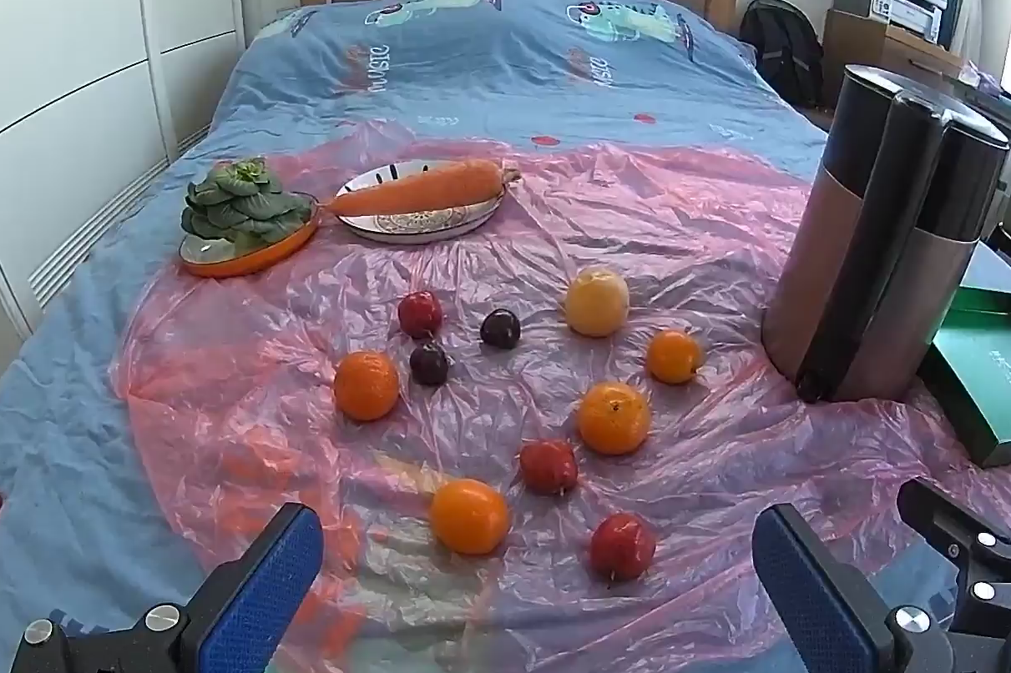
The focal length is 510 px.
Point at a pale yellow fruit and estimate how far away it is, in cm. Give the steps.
Position in the image: (595, 302)
Opposite edges: (596, 265), (596, 338)
Apparent size = 338 - 265 = 73 px
Physical size ≈ 5.4 cm
Depth = focal length · physical size / apparent size = 510 · 5.4 / 73 = 37.7 cm
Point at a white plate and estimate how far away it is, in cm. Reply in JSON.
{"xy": [419, 224], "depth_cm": 50.4}
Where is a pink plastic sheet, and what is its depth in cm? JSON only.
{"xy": [697, 232], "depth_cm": 48.5}
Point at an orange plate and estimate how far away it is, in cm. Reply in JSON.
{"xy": [258, 259], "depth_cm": 44.8}
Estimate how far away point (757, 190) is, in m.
0.606
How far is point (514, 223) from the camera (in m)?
0.511
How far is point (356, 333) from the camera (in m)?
0.377
